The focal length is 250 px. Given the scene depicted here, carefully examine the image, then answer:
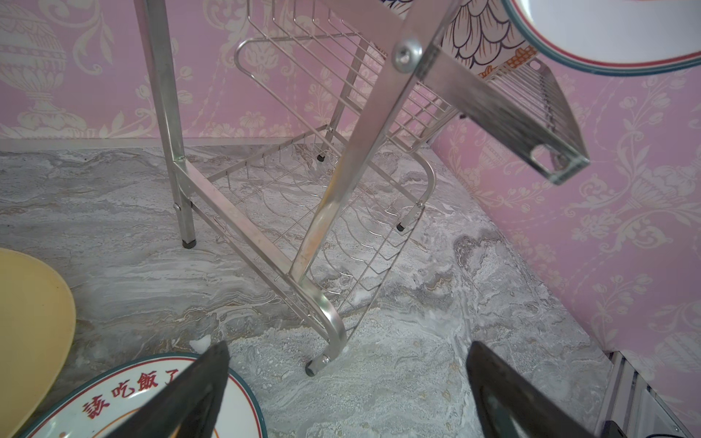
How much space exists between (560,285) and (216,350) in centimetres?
84.4

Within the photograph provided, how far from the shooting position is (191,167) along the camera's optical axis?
0.235m

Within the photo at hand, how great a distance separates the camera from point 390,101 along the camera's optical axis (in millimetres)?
96

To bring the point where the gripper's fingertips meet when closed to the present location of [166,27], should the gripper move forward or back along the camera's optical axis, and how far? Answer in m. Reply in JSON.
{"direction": "forward", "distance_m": 0.066}

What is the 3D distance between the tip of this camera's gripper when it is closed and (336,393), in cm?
26.6

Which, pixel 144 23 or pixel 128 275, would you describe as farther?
pixel 128 275

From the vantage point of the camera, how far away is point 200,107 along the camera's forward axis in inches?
17.25

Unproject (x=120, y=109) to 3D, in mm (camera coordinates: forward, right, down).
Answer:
(382, -355, -154)

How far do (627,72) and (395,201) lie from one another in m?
0.443

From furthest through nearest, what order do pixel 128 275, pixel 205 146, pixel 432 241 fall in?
pixel 432 241 > pixel 205 146 > pixel 128 275

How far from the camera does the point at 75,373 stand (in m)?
0.233

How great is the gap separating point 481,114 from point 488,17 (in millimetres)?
204

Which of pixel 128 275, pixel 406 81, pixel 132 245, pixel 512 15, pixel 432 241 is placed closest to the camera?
pixel 406 81

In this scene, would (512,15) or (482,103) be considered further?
(512,15)

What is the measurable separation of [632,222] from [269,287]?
29.80 inches

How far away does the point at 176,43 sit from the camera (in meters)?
0.356

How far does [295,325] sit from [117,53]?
0.421 meters

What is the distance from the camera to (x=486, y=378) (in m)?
0.084

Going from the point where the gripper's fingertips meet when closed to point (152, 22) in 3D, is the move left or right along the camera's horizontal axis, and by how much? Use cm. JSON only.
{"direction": "left", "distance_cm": 12.2}

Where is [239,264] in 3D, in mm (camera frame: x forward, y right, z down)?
(352, -155, 66)

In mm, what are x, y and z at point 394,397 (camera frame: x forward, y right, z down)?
(330, 63, 230)

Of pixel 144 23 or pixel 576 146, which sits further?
pixel 144 23

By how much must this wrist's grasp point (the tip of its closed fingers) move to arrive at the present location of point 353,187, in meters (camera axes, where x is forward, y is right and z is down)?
(0.038, 0.004, -0.064)

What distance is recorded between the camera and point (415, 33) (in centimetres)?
8.2

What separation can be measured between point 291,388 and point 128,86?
45.9cm

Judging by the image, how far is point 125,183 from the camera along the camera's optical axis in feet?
1.163

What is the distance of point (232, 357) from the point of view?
0.286 meters
